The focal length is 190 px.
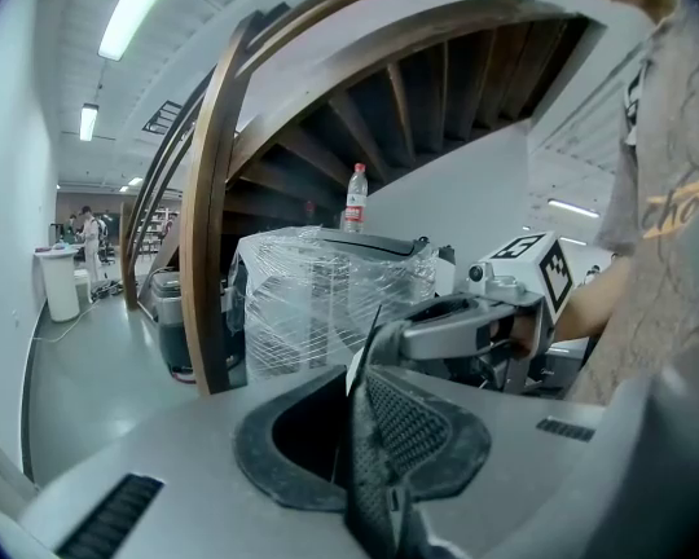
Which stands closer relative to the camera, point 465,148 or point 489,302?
point 489,302

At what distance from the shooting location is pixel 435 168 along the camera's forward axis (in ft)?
4.864

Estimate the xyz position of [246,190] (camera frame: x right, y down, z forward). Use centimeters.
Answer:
(-63.3, -54.2, 105.5)

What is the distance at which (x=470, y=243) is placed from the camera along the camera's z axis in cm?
143.6

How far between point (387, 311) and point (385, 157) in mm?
1404

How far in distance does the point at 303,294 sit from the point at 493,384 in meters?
0.466

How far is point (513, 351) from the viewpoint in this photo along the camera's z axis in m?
0.147

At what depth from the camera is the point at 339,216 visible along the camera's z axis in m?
1.956

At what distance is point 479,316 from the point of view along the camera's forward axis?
0.131m

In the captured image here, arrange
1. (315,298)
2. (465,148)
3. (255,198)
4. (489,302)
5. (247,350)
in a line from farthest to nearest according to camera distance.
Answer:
(465,148) → (255,198) → (247,350) → (315,298) → (489,302)

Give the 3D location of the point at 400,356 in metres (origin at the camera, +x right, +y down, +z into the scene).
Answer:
(0.039, 0.060, 0.144)

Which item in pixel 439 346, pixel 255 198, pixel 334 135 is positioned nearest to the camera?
pixel 439 346

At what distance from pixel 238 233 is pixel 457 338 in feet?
4.874

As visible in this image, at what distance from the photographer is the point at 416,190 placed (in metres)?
1.583

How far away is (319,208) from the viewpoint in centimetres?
177.1

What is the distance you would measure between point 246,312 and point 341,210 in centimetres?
152.0

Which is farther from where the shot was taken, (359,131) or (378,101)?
(359,131)

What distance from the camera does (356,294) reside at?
509mm

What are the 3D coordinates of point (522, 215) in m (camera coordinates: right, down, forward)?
(1.386, -0.505, 1.214)

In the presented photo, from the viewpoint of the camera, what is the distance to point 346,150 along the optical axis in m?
1.067

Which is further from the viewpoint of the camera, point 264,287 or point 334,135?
point 334,135

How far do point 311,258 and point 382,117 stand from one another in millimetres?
932

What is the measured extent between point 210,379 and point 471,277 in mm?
1248
